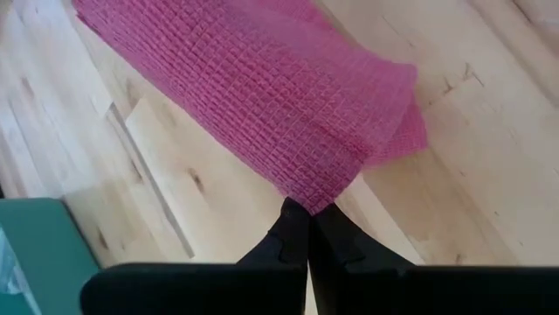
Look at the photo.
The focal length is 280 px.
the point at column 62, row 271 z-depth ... 31.6 centimetres
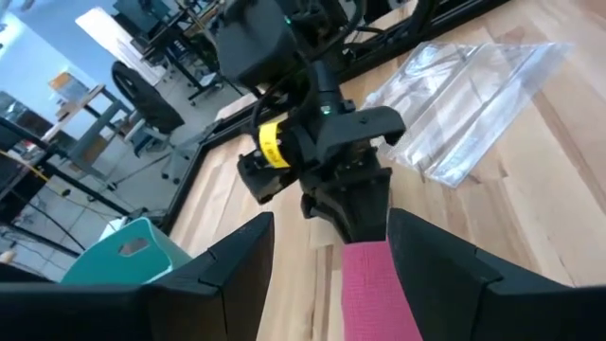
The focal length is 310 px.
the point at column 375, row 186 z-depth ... 24.8 centimetres
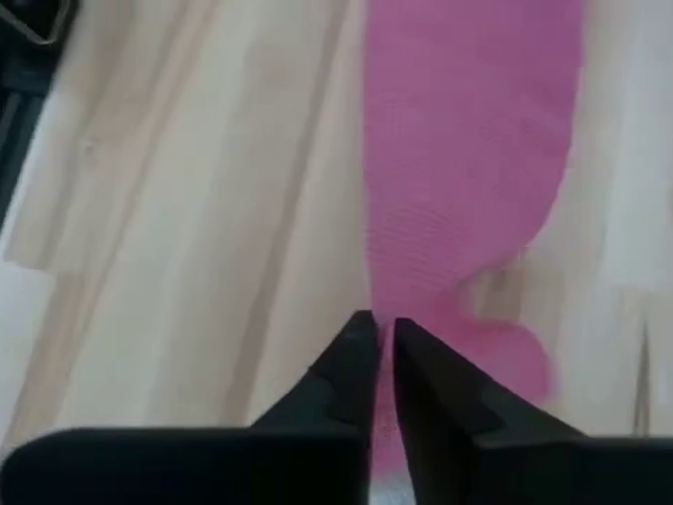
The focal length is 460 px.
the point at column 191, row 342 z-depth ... 19.8 centimetres
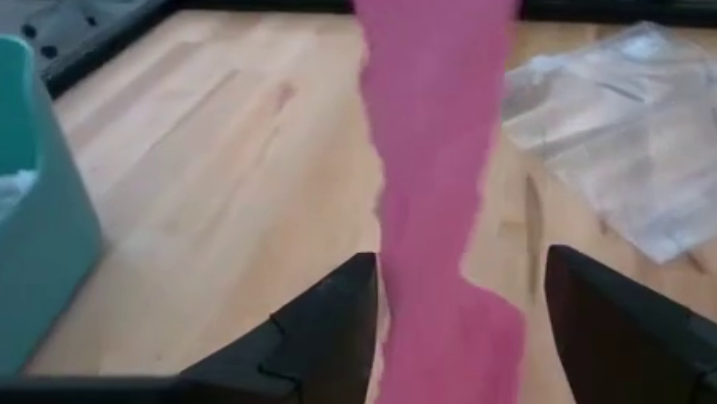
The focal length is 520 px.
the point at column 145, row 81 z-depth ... 49.3 centimetres
